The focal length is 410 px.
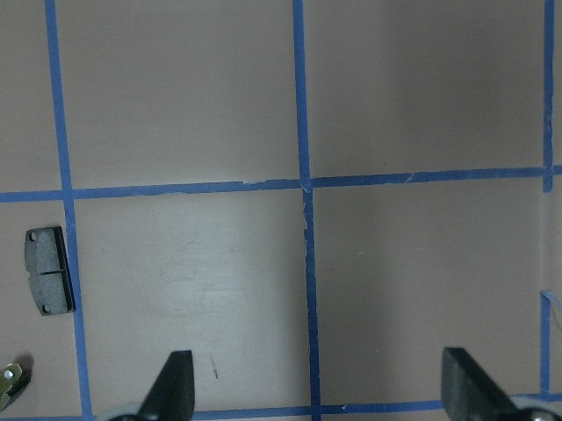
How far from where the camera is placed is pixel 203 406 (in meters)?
0.430

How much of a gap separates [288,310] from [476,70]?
11.99 inches

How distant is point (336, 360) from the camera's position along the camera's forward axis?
42.6 centimetres

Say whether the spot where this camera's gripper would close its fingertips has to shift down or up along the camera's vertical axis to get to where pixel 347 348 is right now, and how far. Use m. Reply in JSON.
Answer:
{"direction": "down", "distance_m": 0.085}

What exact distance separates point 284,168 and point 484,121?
0.668 feet

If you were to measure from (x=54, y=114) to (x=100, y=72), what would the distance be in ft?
0.207

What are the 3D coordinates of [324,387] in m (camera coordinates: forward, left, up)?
(0.428, -0.043, -0.184)

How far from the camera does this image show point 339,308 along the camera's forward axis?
1.383 feet

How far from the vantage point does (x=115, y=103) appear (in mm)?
405

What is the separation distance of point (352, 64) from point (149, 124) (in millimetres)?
210

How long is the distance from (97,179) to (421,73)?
1.114 feet

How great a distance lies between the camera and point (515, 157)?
0.407 meters

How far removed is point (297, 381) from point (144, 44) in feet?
1.236

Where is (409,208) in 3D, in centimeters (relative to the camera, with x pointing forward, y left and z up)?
(41.2, -12.8, 0.4)

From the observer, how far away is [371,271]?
41.8 cm

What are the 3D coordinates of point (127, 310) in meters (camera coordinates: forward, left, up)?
(0.422, 0.161, -0.102)

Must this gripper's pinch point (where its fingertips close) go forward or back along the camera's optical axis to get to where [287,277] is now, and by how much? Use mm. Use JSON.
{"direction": "forward", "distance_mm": 259}

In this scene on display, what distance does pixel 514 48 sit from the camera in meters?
0.398

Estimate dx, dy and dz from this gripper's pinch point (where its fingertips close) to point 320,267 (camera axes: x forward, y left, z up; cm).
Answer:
(25.8, -2.6, 0.0)

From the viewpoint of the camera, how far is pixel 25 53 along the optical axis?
40.1 cm

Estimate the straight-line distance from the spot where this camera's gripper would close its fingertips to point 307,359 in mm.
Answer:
283

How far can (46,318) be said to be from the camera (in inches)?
16.65
